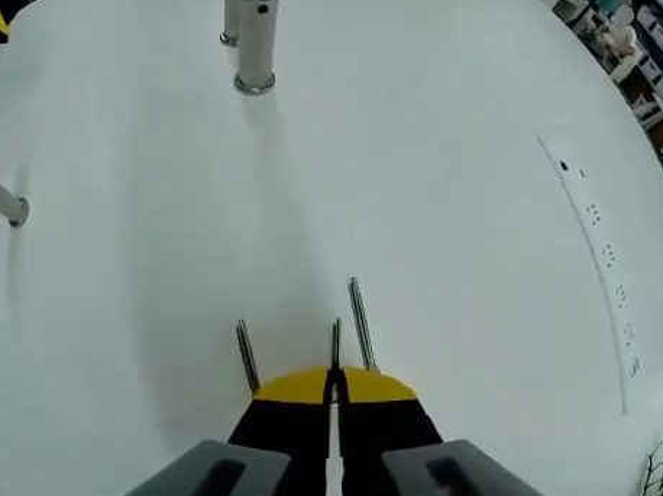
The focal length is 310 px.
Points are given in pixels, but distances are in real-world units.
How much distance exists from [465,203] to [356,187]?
68mm

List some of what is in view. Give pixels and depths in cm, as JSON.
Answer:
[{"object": "thin cotter pin", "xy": [336, 343], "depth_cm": 13.0}, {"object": "paired pins", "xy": [259, 41], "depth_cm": 12.9}]

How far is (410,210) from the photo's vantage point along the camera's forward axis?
158 mm

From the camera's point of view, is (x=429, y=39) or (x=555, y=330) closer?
(x=555, y=330)

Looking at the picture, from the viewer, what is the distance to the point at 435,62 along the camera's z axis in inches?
8.19

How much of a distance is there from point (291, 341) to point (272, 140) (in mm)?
101

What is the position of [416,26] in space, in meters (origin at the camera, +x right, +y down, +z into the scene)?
(0.081, -0.204, 0.223)

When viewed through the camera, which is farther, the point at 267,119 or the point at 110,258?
the point at 267,119

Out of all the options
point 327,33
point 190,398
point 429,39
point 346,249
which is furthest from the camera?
point 429,39

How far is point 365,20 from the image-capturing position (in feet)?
0.685

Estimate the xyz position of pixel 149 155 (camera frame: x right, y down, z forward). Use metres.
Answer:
(-0.095, -0.048, 0.136)

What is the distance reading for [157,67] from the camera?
153 millimetres

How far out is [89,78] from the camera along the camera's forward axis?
0.460ft

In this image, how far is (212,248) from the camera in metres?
0.130

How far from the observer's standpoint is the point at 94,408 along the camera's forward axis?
0.311 ft

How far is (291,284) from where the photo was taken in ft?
0.438

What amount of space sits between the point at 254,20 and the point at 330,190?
9.5 cm

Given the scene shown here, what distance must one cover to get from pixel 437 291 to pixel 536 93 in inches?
10.40
